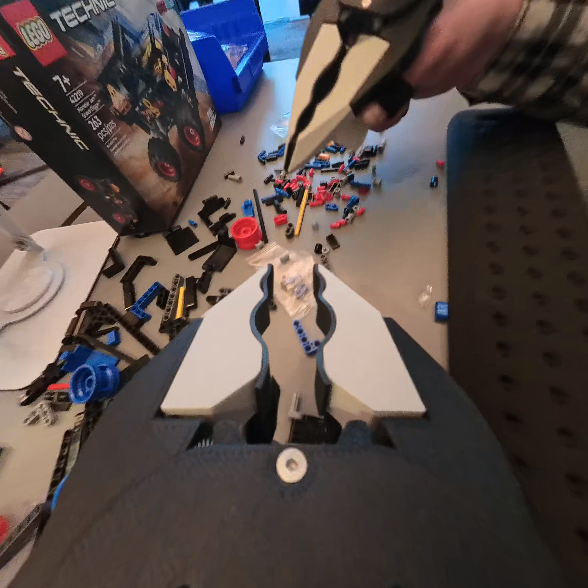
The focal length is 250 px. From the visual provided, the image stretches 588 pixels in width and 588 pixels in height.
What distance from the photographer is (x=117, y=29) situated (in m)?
0.239

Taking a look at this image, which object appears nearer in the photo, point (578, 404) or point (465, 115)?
point (578, 404)

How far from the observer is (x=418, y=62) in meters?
0.183

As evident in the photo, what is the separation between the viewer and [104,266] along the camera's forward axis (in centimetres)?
30.6

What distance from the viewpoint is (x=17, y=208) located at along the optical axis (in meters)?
0.426

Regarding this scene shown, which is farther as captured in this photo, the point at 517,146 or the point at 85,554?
the point at 517,146

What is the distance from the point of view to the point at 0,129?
274.2cm

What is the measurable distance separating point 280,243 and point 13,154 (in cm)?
388.2

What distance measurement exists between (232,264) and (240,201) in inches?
4.01

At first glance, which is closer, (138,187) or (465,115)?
(138,187)

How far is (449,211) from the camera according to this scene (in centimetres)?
24.3

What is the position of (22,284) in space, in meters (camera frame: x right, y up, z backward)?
(-0.329, 0.011, -0.298)

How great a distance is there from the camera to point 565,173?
22.1 centimetres

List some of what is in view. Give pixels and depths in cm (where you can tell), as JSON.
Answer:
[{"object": "blue L-shaped beam", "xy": [304, 337], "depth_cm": 20.5}, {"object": "clear plastic bag", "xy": [294, 286]}, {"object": "table", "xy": [397, 254], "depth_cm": 23.5}]

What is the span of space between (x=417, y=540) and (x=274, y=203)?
11.89 inches

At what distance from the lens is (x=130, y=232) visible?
313 millimetres

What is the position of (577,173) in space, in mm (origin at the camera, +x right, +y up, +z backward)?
(282, 120, -246)

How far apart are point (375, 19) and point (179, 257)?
0.875 feet
